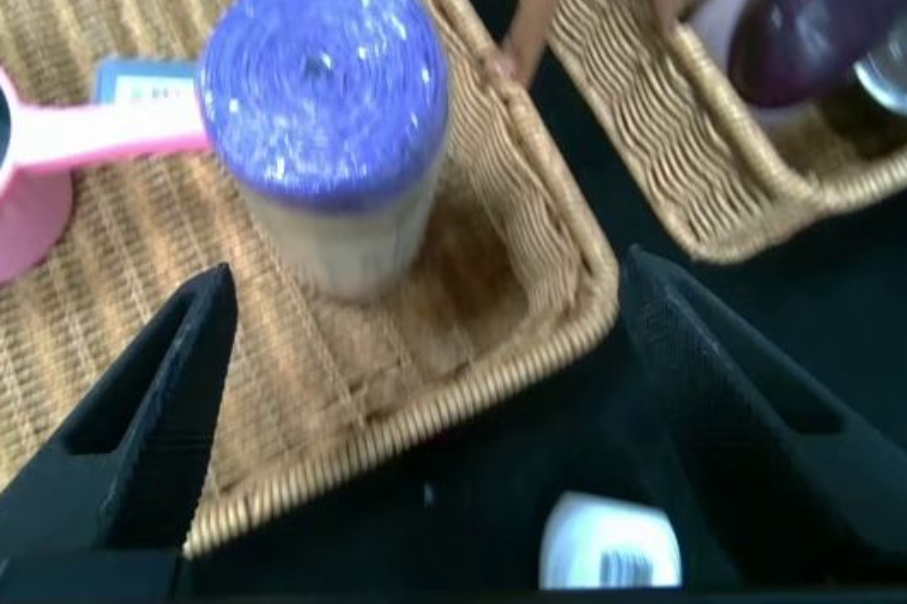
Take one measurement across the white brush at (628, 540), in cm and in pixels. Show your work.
Actual span ≈ 4.7 cm
Edges: (541, 540), (676, 540)
Span in the image = 676 - 541 = 135 px
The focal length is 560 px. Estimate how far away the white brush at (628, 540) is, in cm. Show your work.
Depth = focal length * actual span / span in the image = 560 * 4.7 / 135 = 19.5 cm
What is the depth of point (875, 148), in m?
0.25
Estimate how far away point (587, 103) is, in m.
0.26
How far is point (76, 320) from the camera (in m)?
0.23
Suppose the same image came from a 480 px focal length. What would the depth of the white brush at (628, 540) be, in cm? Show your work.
Depth = focal length * actual span / span in the image = 480 * 4.7 / 135 = 16.7 cm
